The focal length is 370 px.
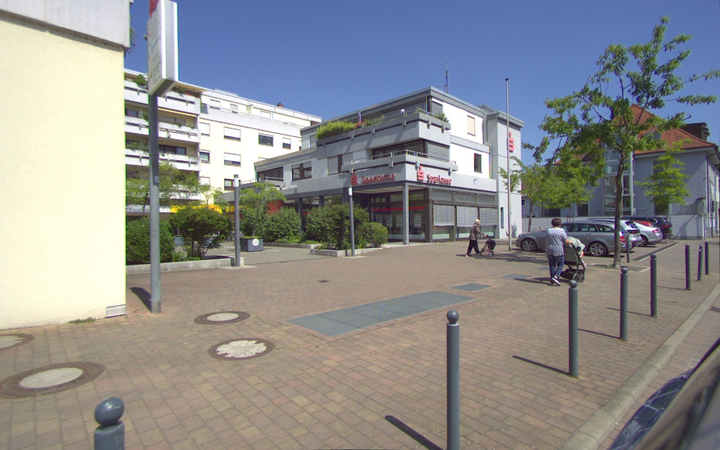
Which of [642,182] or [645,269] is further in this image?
[642,182]

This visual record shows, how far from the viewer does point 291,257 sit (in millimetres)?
16429

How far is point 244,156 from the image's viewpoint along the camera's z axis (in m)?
41.3

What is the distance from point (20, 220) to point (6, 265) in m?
0.56

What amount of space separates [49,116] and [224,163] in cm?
3639

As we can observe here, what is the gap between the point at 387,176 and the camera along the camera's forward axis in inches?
848

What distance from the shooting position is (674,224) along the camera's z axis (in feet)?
96.7

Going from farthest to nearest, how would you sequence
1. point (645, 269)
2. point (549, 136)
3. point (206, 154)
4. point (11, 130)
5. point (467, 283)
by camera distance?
point (206, 154)
point (549, 136)
point (645, 269)
point (467, 283)
point (11, 130)

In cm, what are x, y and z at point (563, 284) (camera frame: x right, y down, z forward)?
(492, 144, 879)

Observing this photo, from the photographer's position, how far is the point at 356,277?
948 centimetres

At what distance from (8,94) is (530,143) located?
45.6 ft

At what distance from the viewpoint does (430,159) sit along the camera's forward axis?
22.1 metres

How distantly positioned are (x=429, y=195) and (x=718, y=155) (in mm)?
30655

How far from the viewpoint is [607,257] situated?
14.6 metres

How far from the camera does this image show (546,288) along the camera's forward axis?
811 cm

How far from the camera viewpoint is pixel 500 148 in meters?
28.5

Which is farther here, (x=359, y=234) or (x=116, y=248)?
(x=359, y=234)

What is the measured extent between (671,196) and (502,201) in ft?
36.3

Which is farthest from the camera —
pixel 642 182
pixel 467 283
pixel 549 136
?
pixel 642 182

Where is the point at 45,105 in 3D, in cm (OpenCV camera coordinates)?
(-414, -149, 499)

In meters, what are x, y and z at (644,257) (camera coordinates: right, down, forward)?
(11.36, 1.40, 14.62)

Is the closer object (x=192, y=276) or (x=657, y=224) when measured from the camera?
(x=192, y=276)

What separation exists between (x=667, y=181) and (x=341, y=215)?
24394mm
